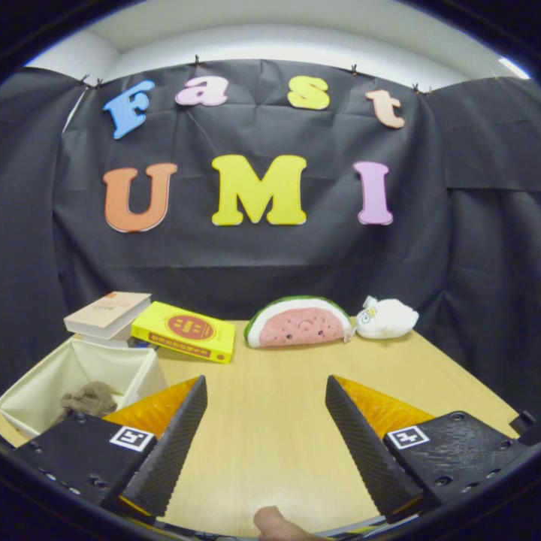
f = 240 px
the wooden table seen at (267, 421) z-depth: 0.361 m
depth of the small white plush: 0.641 m
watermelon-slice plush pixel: (298, 323)
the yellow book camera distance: 0.577 m
